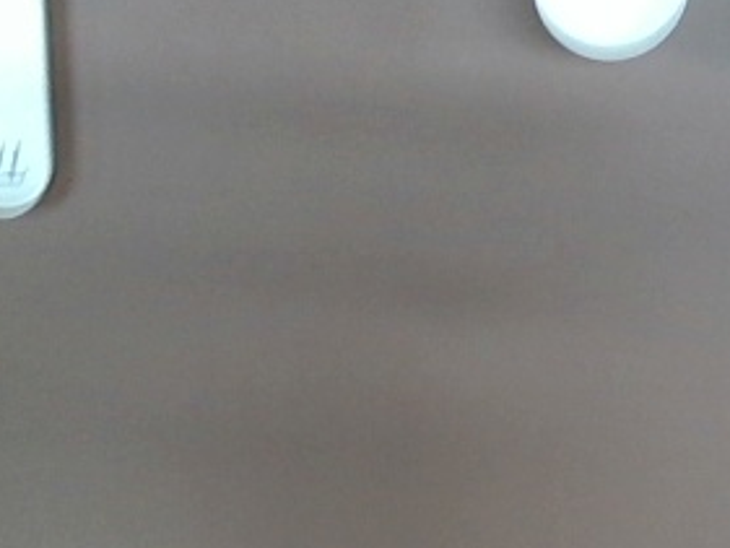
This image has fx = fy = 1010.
i need the depth for the spot at pixel 354,32
(A) 1298 millimetres
(B) 6129 millimetres
(C) 2821 millimetres
(D) 598 millimetres
(D) 598 millimetres

Camera-to-spot at pixel 380,149 range?
(A) 319 millimetres
(B) 167 millimetres
(C) 609 millimetres
(D) 1162 millimetres
(C) 609 millimetres

How far does the spot at pixel 354,32 sit from the spot at pixel 279,427?
(A) 257 millimetres
(B) 94 millimetres
(C) 155 millimetres
(A) 257 millimetres

How far apart, point to point, are the spot at pixel 429,50 and the spot at pixel 380,149?
(A) 66 millimetres
(B) 117 millimetres
(C) 38 millimetres
(A) 66 millimetres

How far away does the spot at pixel 84,151 sit from the point where this was shot?
(A) 661 millimetres
(B) 378 millimetres
(C) 1157 millimetres
(D) 2024 millimetres
(A) 661 millimetres

depth of the spot at pixel 448,180
(A) 602 millimetres
(B) 1014 millimetres
(A) 602 millimetres

Is the spot at pixel 429,50 more than 300 millimetres from where the picture was taken?
(A) No
(B) Yes
(B) Yes

distance camera the spot at pixel 180,22
(A) 402 millimetres
(B) 625 millimetres
(C) 971 millimetres
(B) 625 millimetres

